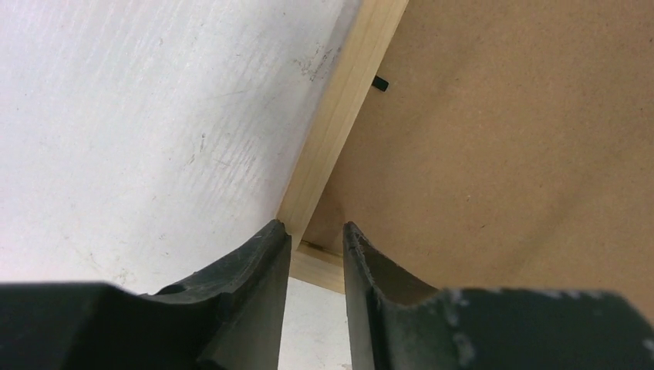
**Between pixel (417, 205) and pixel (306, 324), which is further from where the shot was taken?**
pixel (306, 324)

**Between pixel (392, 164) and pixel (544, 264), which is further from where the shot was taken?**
pixel (544, 264)

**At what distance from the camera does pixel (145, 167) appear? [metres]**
0.150

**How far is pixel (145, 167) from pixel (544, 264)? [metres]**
0.210

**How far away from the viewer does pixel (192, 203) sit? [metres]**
0.158

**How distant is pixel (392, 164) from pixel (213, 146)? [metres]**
0.081

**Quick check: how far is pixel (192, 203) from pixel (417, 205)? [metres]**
0.108

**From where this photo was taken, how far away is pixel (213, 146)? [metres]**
0.149

